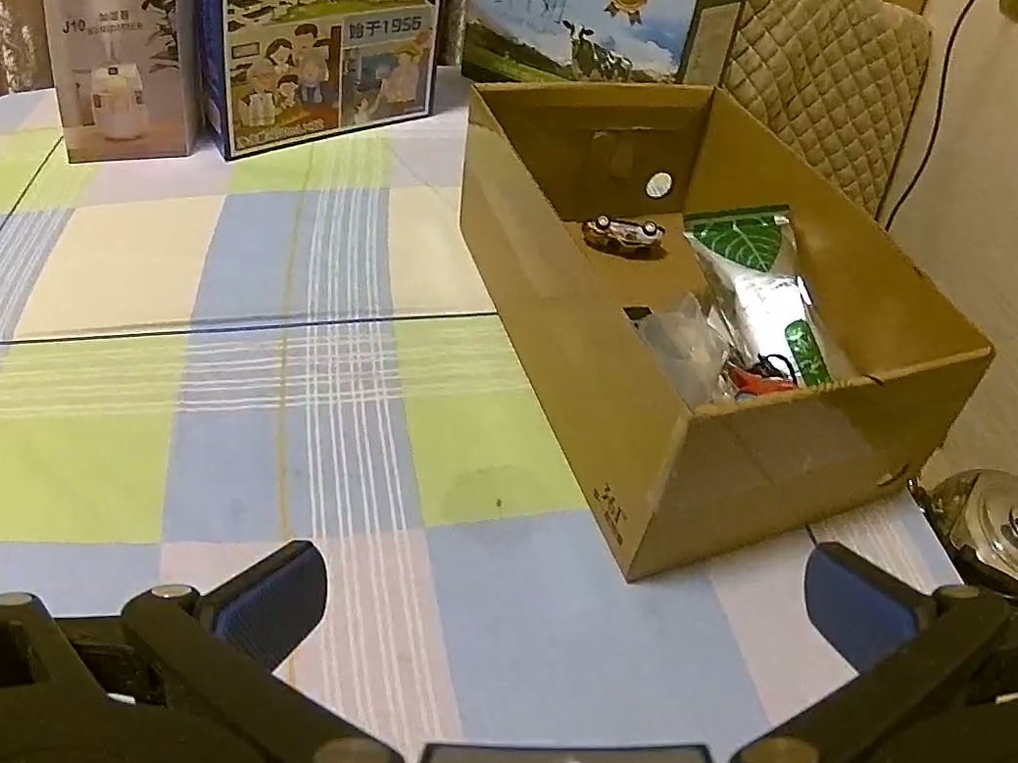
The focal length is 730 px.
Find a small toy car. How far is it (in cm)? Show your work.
Position in the image: (624, 231)
Opposite edges: (583, 233), (662, 242)
Size in pixels = √((662 − 583)² + (242 − 233)²) = 80 px
True size ≈ 6.5 cm
Distance from the camera = focal length × true size ÷ size in pixels = 730 × 6.5 ÷ 80 = 59.3 cm
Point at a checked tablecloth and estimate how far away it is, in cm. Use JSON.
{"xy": [147, 378], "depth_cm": 41.7}
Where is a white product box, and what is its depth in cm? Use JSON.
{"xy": [122, 55], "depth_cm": 51.2}
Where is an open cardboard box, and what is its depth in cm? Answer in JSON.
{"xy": [794, 476], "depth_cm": 35.8}
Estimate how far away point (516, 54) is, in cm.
74.6
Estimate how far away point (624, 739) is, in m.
0.310
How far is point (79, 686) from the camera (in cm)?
6.1
